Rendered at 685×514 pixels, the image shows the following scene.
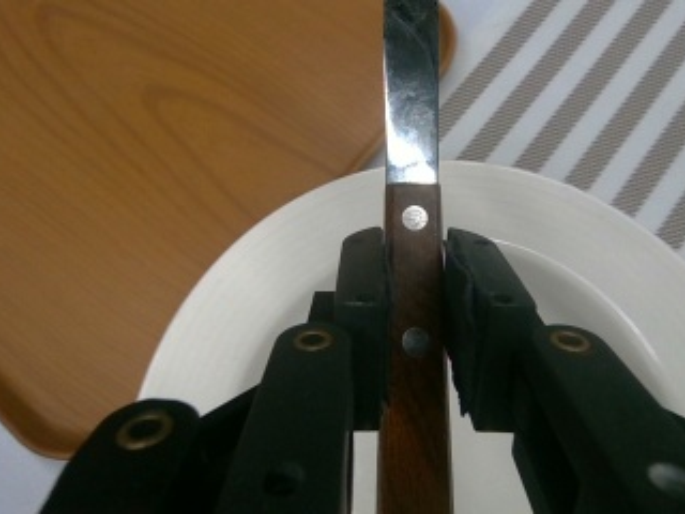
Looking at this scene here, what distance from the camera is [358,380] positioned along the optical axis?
8.0cm

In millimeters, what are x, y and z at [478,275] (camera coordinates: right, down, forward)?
(25, 3, 83)

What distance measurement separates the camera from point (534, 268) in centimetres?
17.0

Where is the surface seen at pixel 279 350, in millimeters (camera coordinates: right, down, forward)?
(-9, 14, 71)

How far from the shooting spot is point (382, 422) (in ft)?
0.289

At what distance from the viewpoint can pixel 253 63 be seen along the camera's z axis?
0.238 m

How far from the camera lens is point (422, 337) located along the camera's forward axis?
0.299 ft

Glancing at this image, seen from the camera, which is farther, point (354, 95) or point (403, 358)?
point (354, 95)

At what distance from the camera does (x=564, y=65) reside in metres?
0.219

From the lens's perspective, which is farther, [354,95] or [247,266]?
[354,95]

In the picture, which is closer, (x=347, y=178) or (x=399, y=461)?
(x=399, y=461)

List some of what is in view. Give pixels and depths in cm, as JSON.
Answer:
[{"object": "shiny metal blade", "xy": [409, 97], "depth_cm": 9.9}]

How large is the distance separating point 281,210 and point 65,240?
11.2 centimetres

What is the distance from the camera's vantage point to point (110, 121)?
0.778 ft

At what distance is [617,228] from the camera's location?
0.159 metres

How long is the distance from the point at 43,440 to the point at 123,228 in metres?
0.092

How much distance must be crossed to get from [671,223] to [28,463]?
28.4cm

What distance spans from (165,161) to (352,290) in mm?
176
